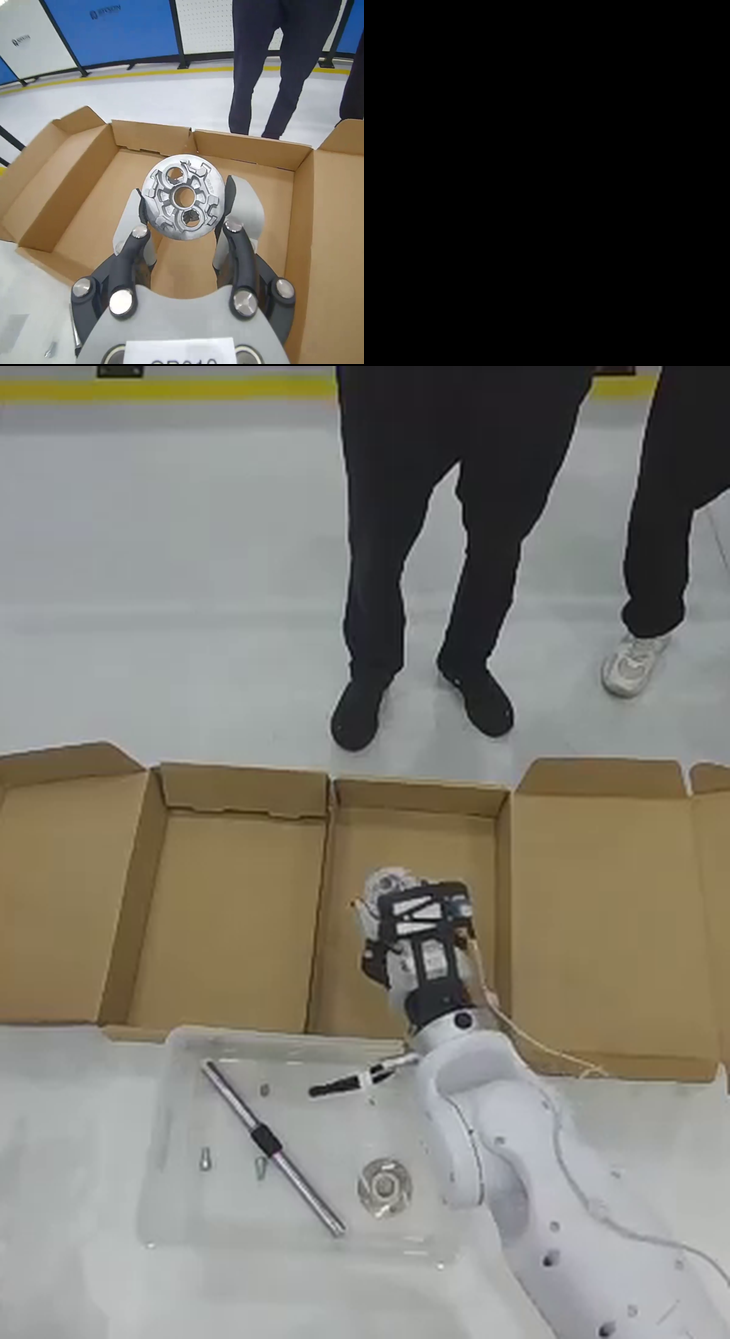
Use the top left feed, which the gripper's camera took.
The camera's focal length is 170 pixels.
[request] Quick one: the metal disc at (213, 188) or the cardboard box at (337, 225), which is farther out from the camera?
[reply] the cardboard box
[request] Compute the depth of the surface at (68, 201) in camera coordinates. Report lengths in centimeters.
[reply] approximately 35.0 centimeters
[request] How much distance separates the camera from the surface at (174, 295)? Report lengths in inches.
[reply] approximately 10.2 inches
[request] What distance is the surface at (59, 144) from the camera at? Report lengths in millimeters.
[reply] approximately 488 millimeters
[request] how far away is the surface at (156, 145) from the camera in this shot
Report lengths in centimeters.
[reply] approximately 38.8 centimeters
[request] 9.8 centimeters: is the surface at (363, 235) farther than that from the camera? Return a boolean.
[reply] true
